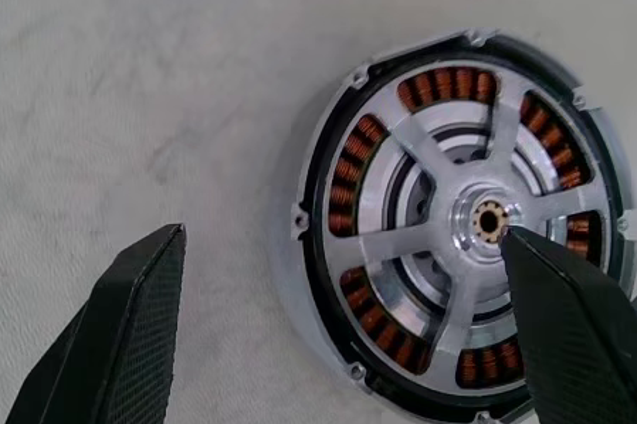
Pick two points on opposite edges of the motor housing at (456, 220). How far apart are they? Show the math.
Actual span ≈ 9.3 cm
Opposite edges: (333, 368), (576, 78)
Apparent span = sqrt((576 - 333)^2 + (368 - 78)^2) = 378 px
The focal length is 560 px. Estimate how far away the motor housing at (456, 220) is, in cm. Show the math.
Distance = focal length * actual span / apparent span = 560 * 9.3 / 378 = 13.8 cm
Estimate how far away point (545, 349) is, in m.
0.09
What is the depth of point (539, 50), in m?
0.14
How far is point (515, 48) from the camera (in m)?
0.14
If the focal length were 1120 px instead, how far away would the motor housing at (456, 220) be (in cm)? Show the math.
Distance = focal length * actual span / apparent span = 1120 * 9.3 / 378 = 27.6 cm
